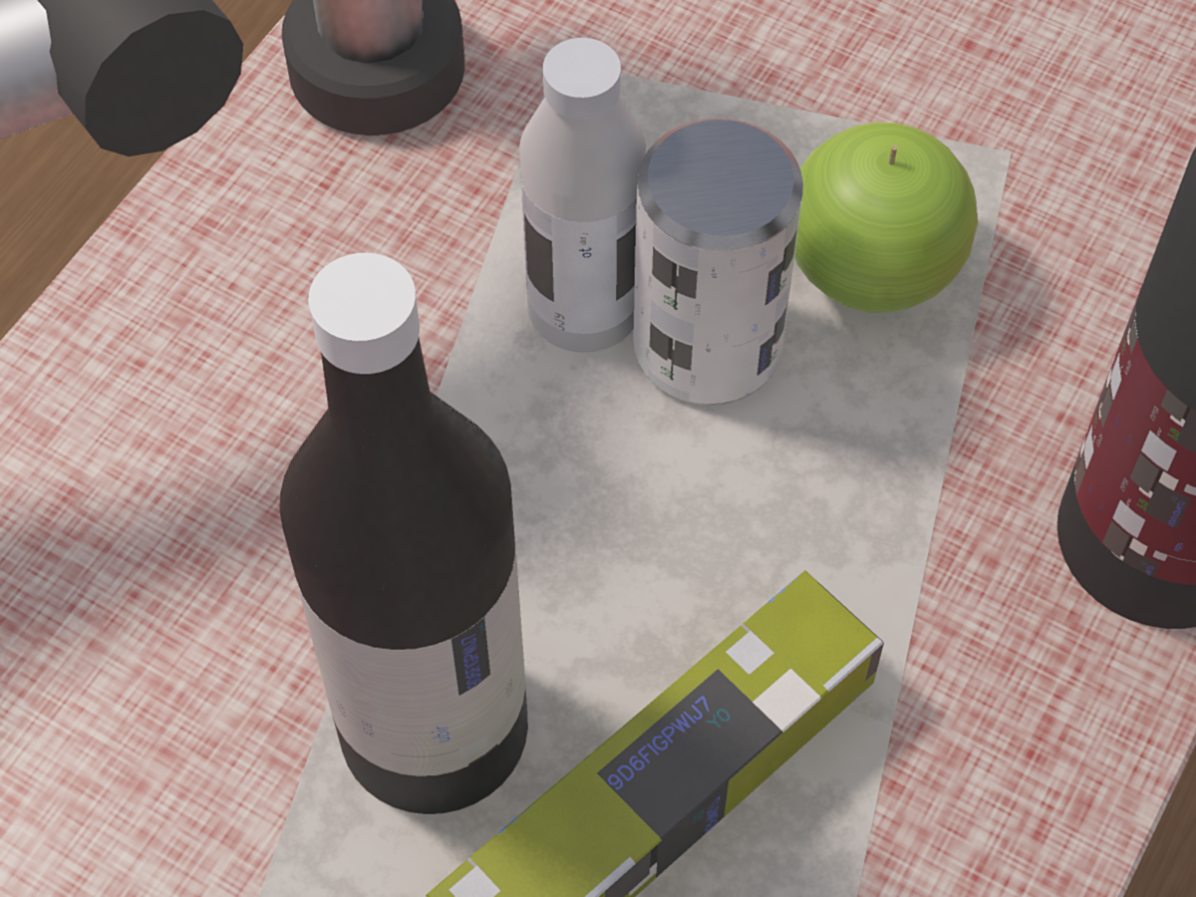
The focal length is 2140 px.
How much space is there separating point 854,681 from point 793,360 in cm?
16.9

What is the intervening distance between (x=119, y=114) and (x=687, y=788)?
0.322 metres

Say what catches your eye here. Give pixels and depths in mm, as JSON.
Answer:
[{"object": "can", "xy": [714, 258], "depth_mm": 840}]

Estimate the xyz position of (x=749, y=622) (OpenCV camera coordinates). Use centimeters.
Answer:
(6.0, 6.8, 84.0)

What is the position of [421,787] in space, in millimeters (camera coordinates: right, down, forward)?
(-68, 130, 817)

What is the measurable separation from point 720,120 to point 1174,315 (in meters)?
0.215

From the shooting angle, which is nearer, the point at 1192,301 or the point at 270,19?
the point at 1192,301

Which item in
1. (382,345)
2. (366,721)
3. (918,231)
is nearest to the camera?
(382,345)

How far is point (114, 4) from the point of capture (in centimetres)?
73.8

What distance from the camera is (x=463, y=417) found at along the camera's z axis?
0.695 metres

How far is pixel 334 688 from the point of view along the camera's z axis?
770 mm

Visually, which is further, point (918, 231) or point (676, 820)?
point (918, 231)

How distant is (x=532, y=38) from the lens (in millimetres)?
1047

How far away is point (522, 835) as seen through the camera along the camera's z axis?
2.608ft

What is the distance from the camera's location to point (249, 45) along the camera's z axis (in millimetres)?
2163

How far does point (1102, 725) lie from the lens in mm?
861

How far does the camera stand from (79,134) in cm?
210.5

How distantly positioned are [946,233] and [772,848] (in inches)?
10.64
